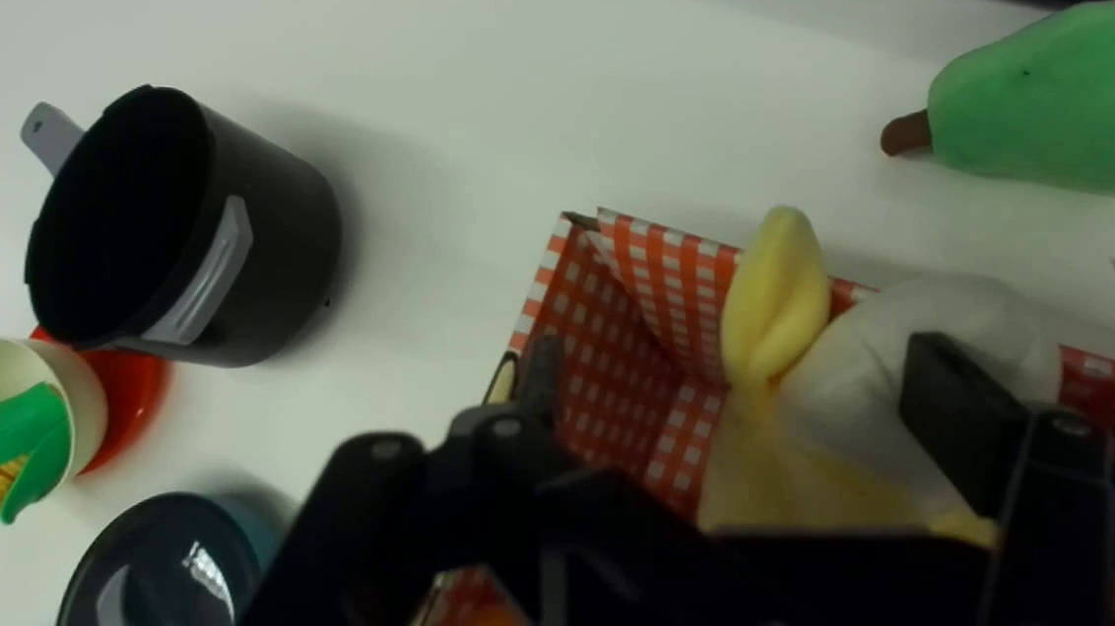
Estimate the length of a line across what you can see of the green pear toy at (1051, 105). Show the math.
Physical size ≈ 5.8 cm
Endpoints: (1044, 184), (1060, 12)
Size in pixels = √((1060 - 1044)² + (184 - 12)²) = 173 px
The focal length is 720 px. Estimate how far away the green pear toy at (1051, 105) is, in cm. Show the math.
Depth = focal length · physical size / size in pixels = 720 · 5.8 / 173 = 24.1 cm
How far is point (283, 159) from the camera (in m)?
0.33
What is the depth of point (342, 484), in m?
0.10
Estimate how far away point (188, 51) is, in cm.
44.4
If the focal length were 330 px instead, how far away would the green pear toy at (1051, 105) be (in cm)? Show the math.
Depth = focal length · physical size / size in pixels = 330 · 5.8 / 173 = 11.1 cm
